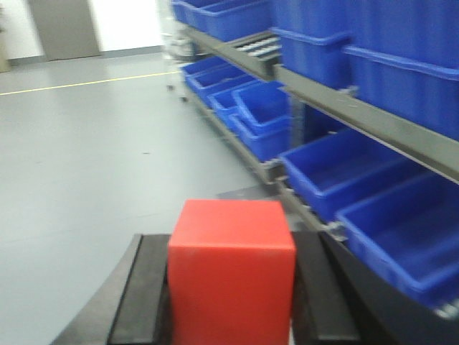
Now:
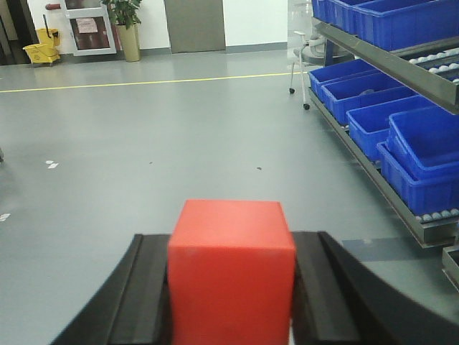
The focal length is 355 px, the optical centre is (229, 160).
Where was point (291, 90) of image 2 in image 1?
[170, 87]
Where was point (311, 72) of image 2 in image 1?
[182, 68]
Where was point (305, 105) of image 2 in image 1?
[183, 98]
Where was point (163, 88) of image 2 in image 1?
[38, 96]
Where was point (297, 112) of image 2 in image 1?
[177, 105]
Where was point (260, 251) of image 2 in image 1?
moved
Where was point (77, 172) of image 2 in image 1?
out of view
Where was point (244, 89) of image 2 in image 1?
[124, 90]
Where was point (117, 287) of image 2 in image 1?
on the gripper
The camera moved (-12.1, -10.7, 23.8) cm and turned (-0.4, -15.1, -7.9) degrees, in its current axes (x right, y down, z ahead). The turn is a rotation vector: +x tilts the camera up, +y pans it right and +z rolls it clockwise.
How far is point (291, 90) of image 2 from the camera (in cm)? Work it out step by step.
Same point in image 1: (170, 87)
Lens distortion: small
Corrected for the turn = (170, 87) rotated by (0.4, 15.1, 7.9) degrees = (275, 84)
Parallax in x = 275 − 291 = -16 px
Pixels from centre = 275 − 229 = 46 px
Depth = (focal length × move right − pixels from centre × move ahead) / parallax = (355 × (-12.1) − 46 × 23.8) / (-16) = (-4295.5 − 1094.8) / (-16) = -5390.3 / (-16) = 336.9 cm
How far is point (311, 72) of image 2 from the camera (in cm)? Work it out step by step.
Same point in image 1: (182, 68)
Lens distortion: small
Corrected for the turn = (182, 68) rotated by (0.4, 15.1, 7.9) degrees = (289, 66)
Parallax in x = 289 − 311 = -22 px
Pixels from centre = 289 − 229 = 60 px
Depth = (focal length × move right − pixels from centre × move ahead) / parallax = (355 × (-12.1) − 60 × 23.8) / (-22) = (-4295.5 − 1428) / (-22) = -5723.5 / (-22) = 260.2 cm
